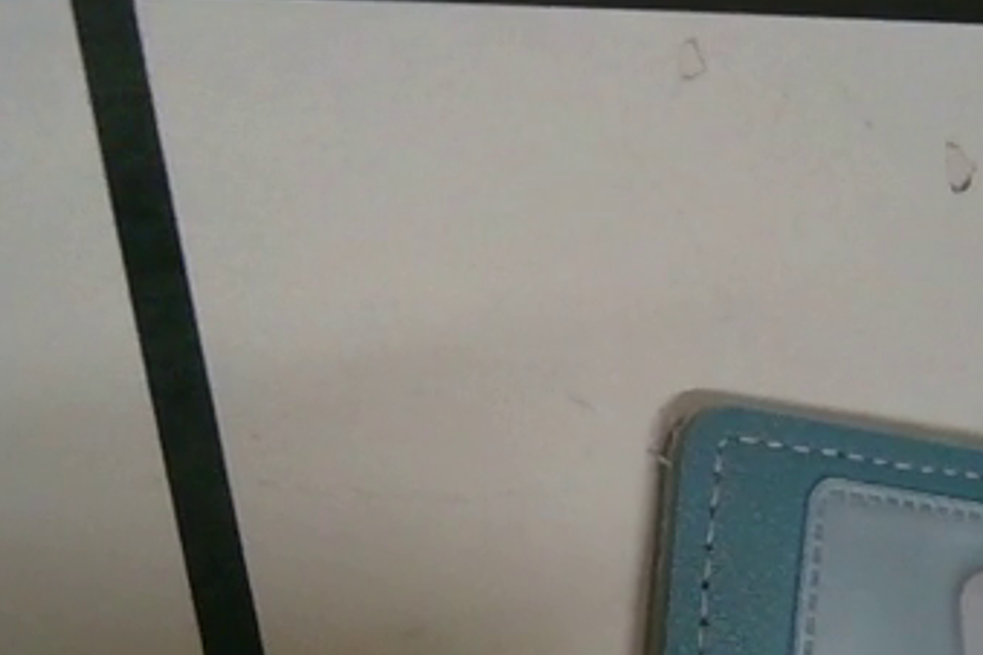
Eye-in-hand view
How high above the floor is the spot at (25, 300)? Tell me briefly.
It's 0.0 centimetres up.

